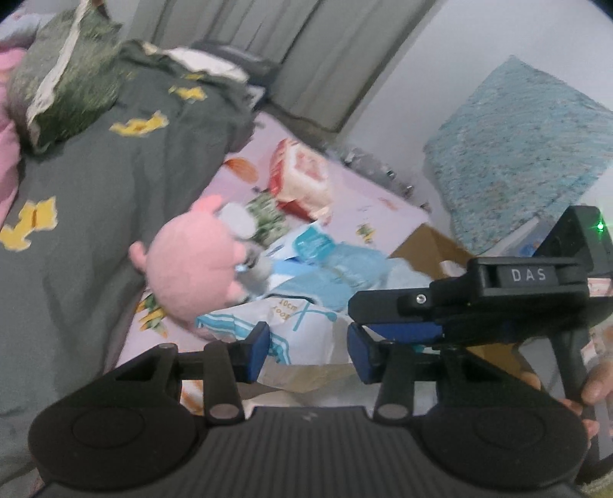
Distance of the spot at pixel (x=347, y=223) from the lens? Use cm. 55.2 centimetres
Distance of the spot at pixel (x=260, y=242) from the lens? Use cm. 38.4 centimetres
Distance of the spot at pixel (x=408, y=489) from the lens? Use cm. 3.6 centimetres
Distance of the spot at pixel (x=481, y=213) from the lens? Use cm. 134.2 centimetres
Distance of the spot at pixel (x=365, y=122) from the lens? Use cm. 200.0 centimetres
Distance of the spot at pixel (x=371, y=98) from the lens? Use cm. 188.5 centimetres
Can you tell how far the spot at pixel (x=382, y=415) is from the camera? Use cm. 5.9 centimetres
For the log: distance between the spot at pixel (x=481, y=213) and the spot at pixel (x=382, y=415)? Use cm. 160.5 centimetres
